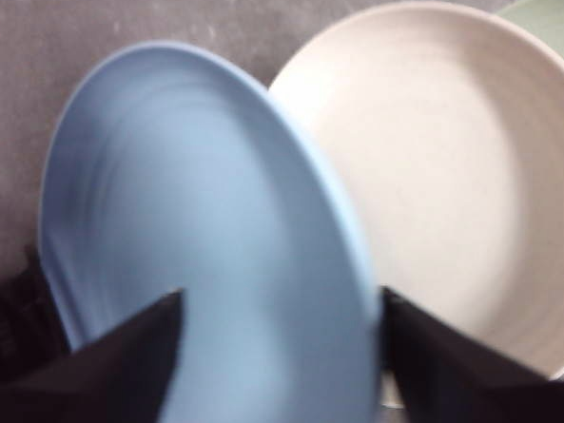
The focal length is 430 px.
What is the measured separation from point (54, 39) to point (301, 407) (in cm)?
31.7

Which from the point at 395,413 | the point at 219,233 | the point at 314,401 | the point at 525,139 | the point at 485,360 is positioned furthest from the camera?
the point at 395,413

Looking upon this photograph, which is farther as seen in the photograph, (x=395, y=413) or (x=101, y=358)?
(x=395, y=413)

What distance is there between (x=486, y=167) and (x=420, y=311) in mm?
125

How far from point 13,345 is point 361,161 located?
21.5 centimetres

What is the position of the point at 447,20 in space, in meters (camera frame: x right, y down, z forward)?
(0.074, -0.085, 0.194)

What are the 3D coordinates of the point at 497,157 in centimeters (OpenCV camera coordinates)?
(10.2, -2.6, 20.6)

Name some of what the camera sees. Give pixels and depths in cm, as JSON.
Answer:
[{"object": "blue plate", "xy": [208, 261], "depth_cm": 17.4}, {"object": "cream-white plate", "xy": [445, 176], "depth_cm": 22.3}]

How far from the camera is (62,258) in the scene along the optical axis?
227mm

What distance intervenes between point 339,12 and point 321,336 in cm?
36.5

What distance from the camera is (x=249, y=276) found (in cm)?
16.4

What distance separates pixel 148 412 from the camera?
105 mm

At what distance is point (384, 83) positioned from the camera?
0.761 ft

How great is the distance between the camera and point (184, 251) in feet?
0.594

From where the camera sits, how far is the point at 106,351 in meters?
0.091

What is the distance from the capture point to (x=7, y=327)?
0.230m

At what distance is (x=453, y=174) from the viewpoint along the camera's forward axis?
22.1 centimetres

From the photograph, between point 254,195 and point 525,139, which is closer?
point 254,195
